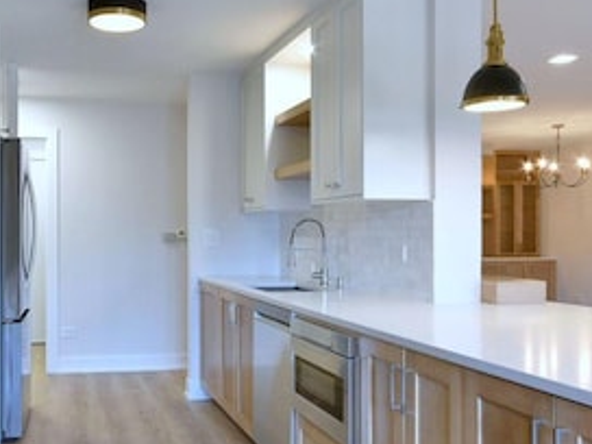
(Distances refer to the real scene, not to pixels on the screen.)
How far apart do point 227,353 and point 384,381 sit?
2049 mm

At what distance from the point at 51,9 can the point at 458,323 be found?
8.34ft

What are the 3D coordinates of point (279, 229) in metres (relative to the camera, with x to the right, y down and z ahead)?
(-0.15, 0.06, 5.17)

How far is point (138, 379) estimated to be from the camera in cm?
537

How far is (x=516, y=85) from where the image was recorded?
246 centimetres

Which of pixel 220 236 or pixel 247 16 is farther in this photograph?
pixel 220 236

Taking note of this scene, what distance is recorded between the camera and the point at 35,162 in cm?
564

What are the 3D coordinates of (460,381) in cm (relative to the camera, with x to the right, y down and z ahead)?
(42, 42, 183)

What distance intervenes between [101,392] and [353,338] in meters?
3.08

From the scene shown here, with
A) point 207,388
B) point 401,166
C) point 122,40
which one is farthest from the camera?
point 207,388

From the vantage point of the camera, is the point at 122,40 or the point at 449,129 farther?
the point at 122,40

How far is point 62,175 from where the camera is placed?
18.7 feet

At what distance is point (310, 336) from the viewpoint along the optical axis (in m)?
2.83

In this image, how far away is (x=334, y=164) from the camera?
11.1ft

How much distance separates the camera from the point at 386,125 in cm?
307

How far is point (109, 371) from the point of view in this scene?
5.62m

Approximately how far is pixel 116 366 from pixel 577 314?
411 centimetres

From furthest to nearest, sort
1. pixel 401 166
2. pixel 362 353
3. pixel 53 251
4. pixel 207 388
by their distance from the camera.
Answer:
1. pixel 53 251
2. pixel 207 388
3. pixel 401 166
4. pixel 362 353

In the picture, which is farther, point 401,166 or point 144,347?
point 144,347

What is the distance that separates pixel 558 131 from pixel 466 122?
590 cm

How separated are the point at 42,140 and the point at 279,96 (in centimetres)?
239

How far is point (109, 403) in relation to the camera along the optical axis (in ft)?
15.1

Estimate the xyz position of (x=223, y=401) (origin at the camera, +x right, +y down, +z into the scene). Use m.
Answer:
(-0.48, 1.16, 4.30)
